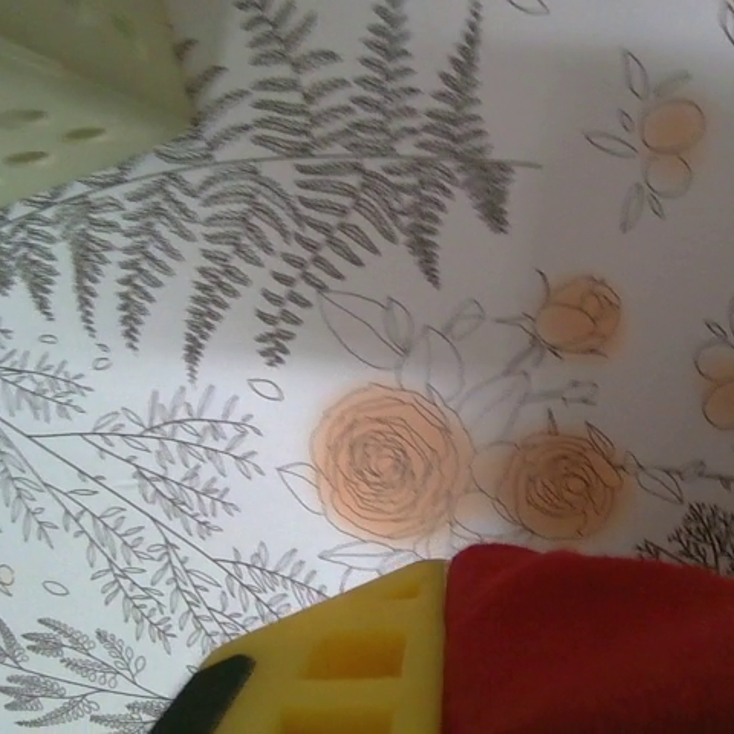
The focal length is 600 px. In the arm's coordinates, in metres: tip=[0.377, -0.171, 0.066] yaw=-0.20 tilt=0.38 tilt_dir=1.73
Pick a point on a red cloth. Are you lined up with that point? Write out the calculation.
Red cloth: pixel (568, 643)
Where the gripper would land: (481, 489)
Error right in the picture ≈ 0.016 m
Error up in the picture ≈ 0.004 m
Picture right, in the arm's axes = (cos(yaw), sin(yaw)) = (cos(-0.20), sin(-0.20)) = (0.980, -0.199)
Picture up, in the arm's axes = (-sin(yaw), cos(yaw)) = (0.199, 0.980)
Move = error right × picture right + error up × picture up = 0.016 × (0.980, -0.199) + 0.004 × (0.199, 0.980) = (0.016, 0.001) m
Goal = tip + move = (0.377, -0.171) + (0.016, 0.001) = (0.393, -0.170) m
Distance to move = √(0.016² + 0.001²) = 0.016 m
Lined up (within 0.02 m)? 0.016 < 0.02, so yes
